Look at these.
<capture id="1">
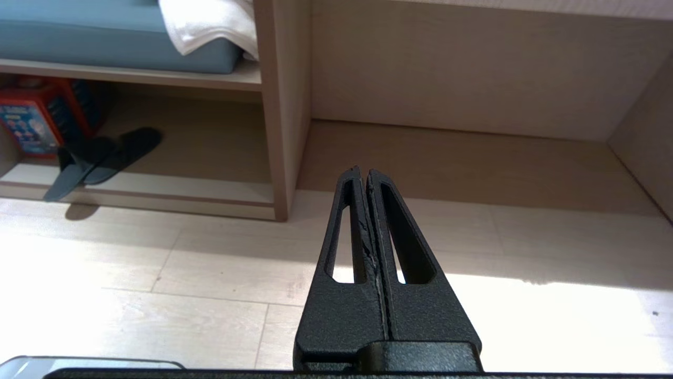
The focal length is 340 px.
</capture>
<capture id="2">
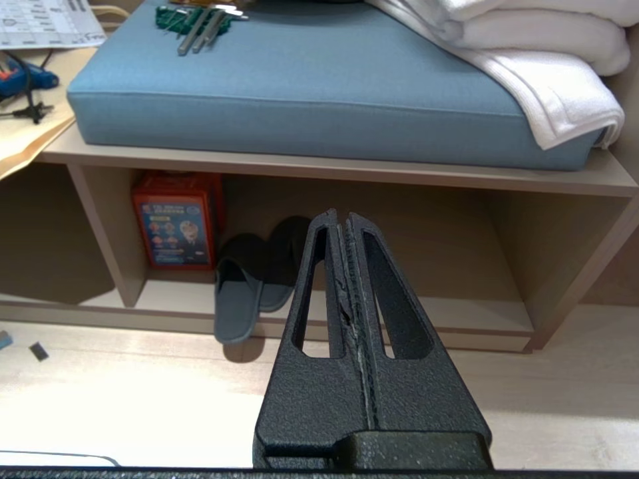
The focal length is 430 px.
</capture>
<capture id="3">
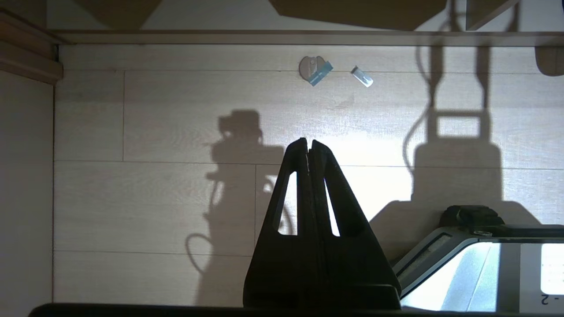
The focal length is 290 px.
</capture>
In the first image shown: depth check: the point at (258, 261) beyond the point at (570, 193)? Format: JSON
{"value": false}
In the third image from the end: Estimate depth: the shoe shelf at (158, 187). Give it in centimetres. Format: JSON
{"value_cm": 97.0}
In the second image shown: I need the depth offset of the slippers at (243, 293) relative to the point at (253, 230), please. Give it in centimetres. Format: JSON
{"value_cm": -15.4}
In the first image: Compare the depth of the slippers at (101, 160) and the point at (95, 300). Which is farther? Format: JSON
{"value": "slippers at (101, 160)"}
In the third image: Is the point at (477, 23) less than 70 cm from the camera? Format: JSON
{"value": true}
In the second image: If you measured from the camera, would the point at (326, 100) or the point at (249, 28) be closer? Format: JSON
{"value": "point at (326, 100)"}
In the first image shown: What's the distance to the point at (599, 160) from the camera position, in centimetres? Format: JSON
{"value_cm": 126.4}
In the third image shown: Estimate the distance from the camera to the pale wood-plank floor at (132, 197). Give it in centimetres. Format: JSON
{"value_cm": 62.7}
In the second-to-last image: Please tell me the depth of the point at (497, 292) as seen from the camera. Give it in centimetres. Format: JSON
{"value_cm": 91.7}
